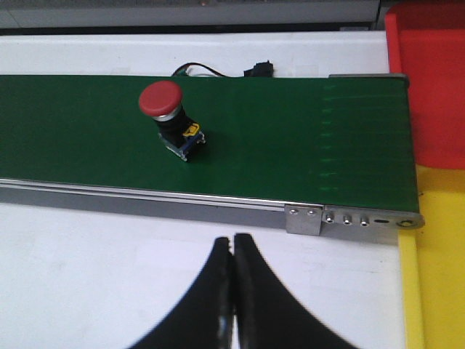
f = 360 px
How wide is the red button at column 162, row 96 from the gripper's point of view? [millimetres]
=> 37
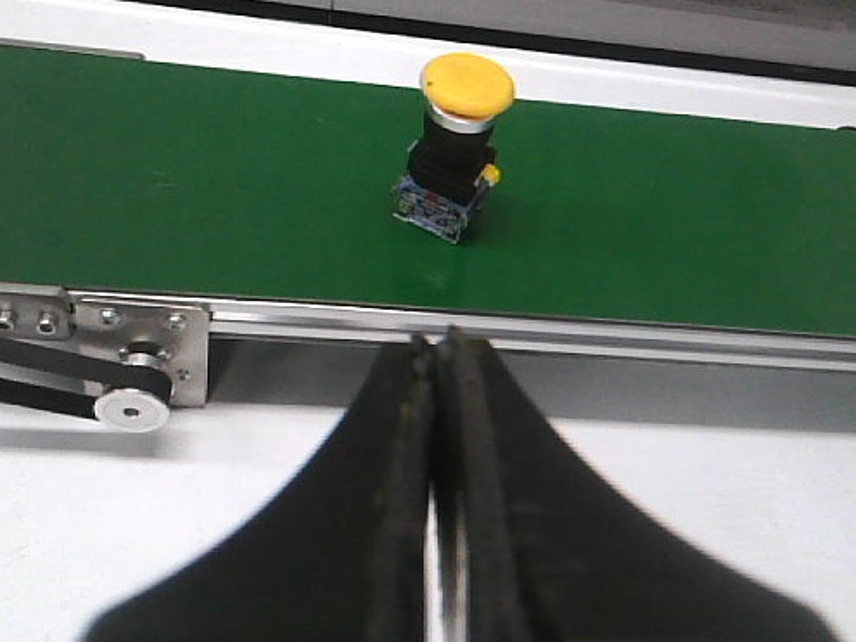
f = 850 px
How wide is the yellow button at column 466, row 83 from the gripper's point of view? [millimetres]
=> 35
